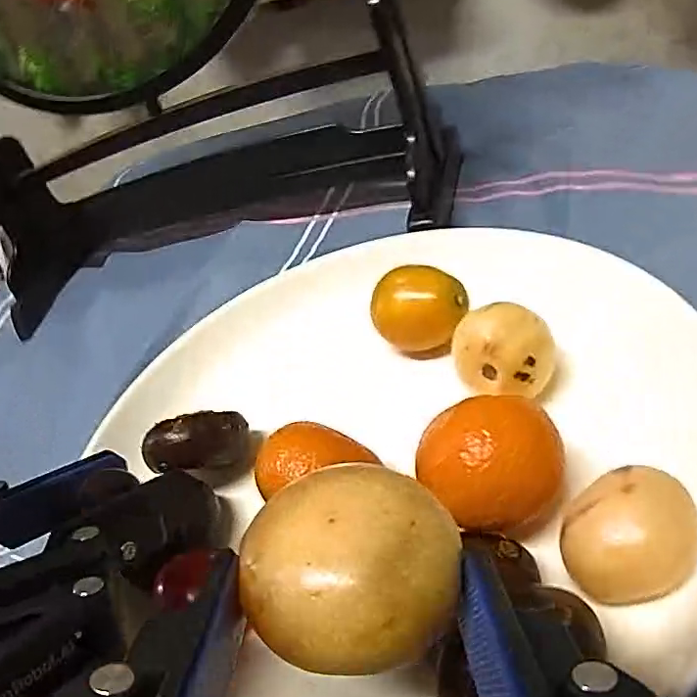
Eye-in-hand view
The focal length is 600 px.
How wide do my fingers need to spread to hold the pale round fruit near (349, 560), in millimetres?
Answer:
42
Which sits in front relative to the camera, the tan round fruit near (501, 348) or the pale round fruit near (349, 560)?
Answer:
pale round fruit
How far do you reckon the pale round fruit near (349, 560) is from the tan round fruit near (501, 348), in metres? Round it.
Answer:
0.12
